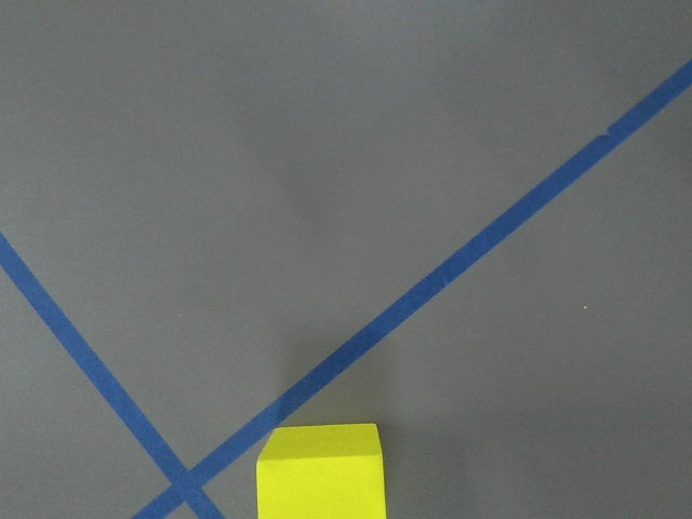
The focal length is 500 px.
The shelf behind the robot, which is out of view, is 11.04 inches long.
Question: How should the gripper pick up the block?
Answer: Line the jaws up with two opposite sides and close them gently before lifting.

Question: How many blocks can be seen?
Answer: one

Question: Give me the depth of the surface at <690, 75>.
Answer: 25.0 centimetres

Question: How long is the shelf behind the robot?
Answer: 11.04 inches

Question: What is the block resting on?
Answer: a grey surface

